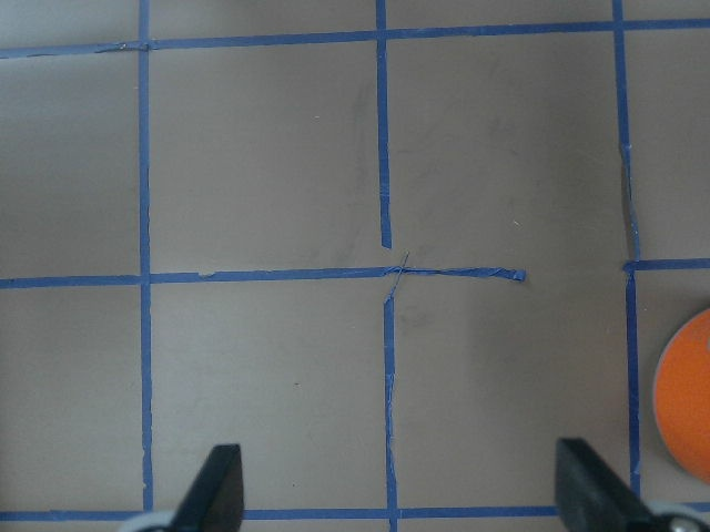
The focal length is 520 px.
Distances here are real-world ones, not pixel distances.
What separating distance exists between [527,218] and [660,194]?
0.132 metres

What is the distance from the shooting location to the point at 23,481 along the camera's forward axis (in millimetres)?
524

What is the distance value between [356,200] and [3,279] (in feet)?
1.218

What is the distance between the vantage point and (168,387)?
1.707 ft

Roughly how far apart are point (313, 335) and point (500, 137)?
10.67 inches

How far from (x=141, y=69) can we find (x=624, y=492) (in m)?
0.557

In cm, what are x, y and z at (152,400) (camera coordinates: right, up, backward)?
(-20.6, -13.5, -52.1)

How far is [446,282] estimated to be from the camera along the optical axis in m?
0.512

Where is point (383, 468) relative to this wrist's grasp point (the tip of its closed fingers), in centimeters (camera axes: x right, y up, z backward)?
(1.5, -14.2, -35.2)

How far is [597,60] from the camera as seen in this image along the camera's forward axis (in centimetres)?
50.8

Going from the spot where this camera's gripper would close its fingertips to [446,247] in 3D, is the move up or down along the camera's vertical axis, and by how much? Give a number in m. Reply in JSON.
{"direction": "up", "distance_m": 0.078}

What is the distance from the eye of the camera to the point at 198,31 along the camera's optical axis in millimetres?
523

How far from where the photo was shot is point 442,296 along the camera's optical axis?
512 millimetres

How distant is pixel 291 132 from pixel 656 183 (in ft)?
1.196

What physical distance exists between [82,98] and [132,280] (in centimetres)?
19.5

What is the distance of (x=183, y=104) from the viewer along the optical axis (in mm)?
523

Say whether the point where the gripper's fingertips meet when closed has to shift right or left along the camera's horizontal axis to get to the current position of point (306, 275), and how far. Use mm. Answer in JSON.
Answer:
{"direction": "left", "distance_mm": 62}

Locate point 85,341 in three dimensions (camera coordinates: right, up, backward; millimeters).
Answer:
(-275, -76, -523)

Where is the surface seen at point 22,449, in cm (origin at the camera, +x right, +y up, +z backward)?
(-34.2, -18.6, -52.5)

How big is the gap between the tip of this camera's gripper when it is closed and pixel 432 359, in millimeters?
358

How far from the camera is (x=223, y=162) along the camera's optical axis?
0.521m

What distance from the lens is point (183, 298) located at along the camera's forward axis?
521 mm
